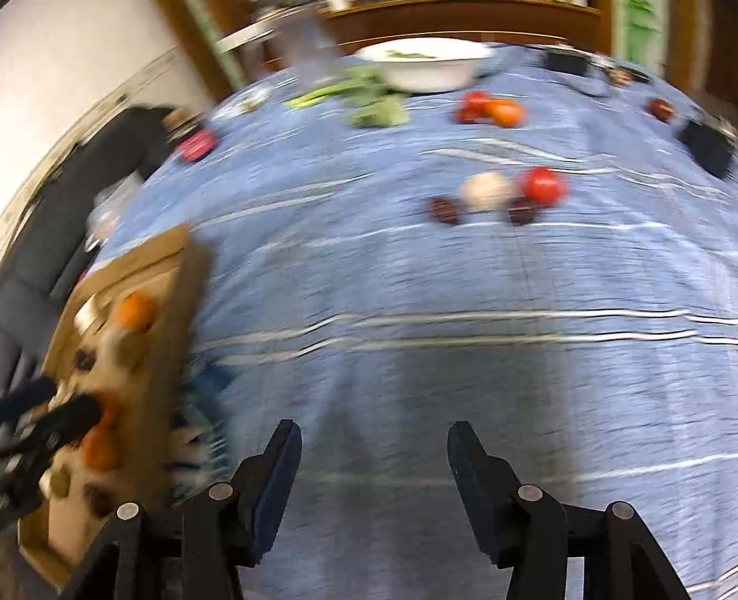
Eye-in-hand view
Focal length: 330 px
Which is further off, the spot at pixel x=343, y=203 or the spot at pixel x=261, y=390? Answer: The spot at pixel x=343, y=203.
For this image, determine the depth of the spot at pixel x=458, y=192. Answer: About 9.0 inches.
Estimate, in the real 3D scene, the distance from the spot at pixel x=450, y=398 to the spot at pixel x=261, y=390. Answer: About 4.2 inches.
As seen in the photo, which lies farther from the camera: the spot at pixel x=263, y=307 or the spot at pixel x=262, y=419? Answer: The spot at pixel x=263, y=307.
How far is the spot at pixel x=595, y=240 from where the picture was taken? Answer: About 7.0 inches.
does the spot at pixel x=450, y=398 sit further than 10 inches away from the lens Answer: No.
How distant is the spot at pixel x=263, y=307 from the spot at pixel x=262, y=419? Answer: About 3.0 inches.
